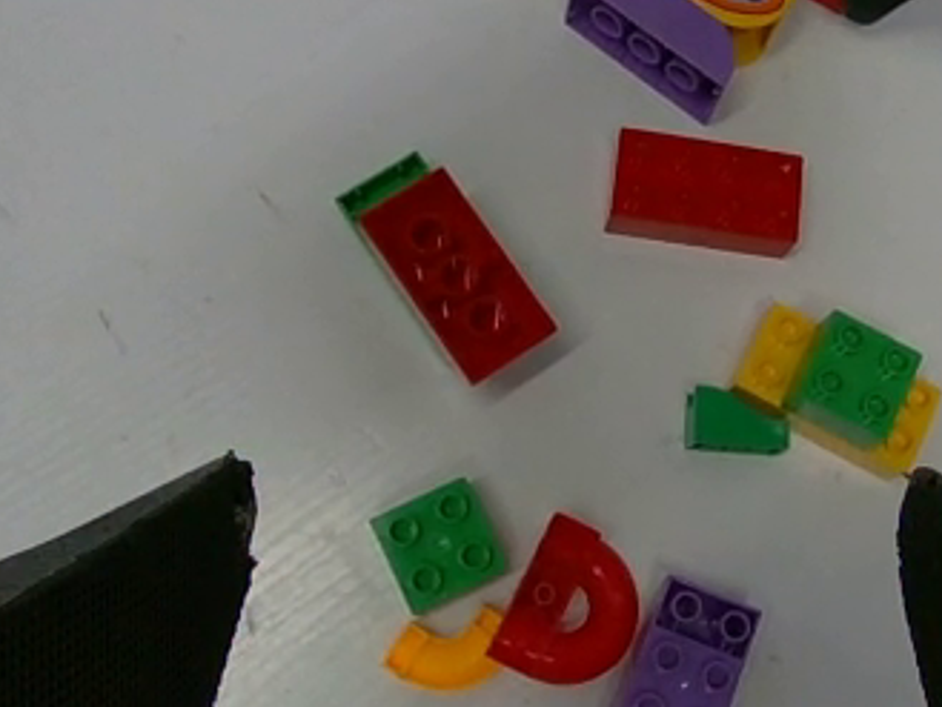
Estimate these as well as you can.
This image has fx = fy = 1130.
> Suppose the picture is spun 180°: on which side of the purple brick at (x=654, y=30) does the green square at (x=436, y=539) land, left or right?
Right.
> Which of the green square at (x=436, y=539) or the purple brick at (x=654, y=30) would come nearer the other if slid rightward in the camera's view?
The green square.
